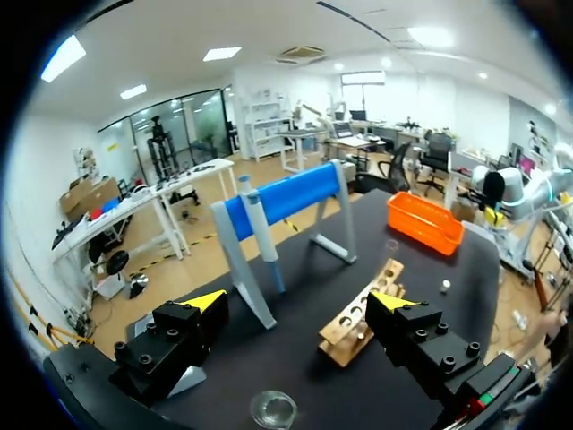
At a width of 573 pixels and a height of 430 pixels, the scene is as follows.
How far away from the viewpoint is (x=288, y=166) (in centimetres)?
386.6

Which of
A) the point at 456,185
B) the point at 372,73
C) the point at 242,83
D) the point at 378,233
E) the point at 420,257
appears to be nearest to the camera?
the point at 420,257

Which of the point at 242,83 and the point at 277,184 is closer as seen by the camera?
the point at 277,184

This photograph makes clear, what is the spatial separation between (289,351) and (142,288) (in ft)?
6.128

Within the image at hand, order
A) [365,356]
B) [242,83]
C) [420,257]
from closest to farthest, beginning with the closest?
1. [365,356]
2. [420,257]
3. [242,83]

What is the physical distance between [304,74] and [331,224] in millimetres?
5713

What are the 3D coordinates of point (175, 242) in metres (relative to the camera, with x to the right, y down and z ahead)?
(-1.198, 0.176, 1.617)

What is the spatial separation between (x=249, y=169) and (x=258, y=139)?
34.67 inches

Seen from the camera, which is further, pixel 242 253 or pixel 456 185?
pixel 456 185

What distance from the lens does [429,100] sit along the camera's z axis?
3.162 m

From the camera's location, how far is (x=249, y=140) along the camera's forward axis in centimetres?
436.7

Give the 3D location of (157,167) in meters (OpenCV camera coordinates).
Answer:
(-2.167, -0.882, 2.283)

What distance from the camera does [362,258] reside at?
1.722 feet

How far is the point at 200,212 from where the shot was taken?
252.3cm

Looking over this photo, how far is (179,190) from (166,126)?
9.959 feet

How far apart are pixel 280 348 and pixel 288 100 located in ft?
17.644

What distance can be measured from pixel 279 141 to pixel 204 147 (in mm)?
2343

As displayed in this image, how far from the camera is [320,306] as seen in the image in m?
0.410

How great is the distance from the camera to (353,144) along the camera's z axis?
192.4 cm

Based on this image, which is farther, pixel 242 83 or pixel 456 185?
pixel 242 83

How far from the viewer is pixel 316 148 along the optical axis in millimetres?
4804

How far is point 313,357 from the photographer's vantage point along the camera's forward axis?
308 mm

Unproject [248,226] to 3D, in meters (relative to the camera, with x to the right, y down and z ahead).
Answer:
(-0.079, 0.003, 0.309)
